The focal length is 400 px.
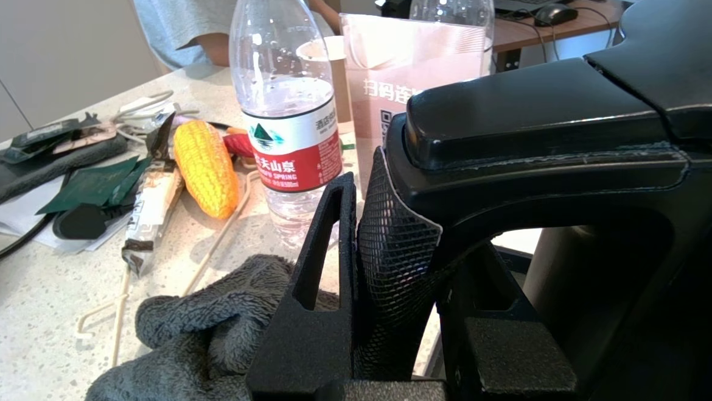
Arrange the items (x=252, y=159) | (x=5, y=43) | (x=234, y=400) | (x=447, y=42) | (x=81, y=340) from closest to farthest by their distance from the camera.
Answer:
(x=234, y=400), (x=447, y=42), (x=81, y=340), (x=252, y=159), (x=5, y=43)

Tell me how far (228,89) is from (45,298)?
424 mm

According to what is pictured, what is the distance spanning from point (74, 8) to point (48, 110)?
1.192 ft

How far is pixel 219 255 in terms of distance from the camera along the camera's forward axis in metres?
0.32

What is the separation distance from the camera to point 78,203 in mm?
368

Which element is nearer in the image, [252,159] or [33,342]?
[33,342]

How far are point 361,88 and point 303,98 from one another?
54 millimetres

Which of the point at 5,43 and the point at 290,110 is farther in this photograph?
the point at 5,43

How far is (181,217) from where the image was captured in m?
0.36

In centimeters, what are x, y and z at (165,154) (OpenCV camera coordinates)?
(-20.4, -4.9, 42.4)

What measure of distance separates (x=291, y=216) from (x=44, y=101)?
1547 millimetres

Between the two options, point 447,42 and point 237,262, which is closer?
point 447,42

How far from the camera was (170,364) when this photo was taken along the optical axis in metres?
0.18

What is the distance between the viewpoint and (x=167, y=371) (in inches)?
7.23

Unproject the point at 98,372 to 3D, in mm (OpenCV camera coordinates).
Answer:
(-162, 108, 245)

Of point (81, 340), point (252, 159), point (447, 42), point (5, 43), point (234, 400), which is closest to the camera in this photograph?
point (234, 400)

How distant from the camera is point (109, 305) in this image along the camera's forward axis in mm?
279

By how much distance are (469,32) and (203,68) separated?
25.34 inches

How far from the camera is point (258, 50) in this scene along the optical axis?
23.0 cm

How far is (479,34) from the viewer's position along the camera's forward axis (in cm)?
20.7

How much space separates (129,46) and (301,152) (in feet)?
5.36

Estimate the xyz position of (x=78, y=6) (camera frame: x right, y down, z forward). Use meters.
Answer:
(-0.963, -0.672, 1.376)

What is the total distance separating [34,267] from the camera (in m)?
0.33
